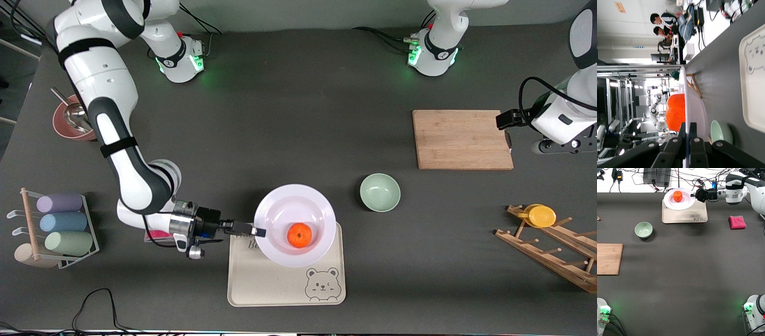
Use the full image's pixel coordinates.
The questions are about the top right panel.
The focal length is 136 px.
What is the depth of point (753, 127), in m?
0.38
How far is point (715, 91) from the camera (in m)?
0.68
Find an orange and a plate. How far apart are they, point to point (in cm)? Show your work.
Orange: pixel (675, 112), depth ≈ 19.8 cm
Plate: pixel (696, 109), depth ≈ 17.1 cm
Difference in the image plane ≈ 3.1 cm
Depth difference = 19.8 - 17.1 = 2.7 cm
Straight-line distance = √(difference in the image plane² + depth difference²) = √(3.1² + 2.7²) = 4.1 cm
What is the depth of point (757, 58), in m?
0.36
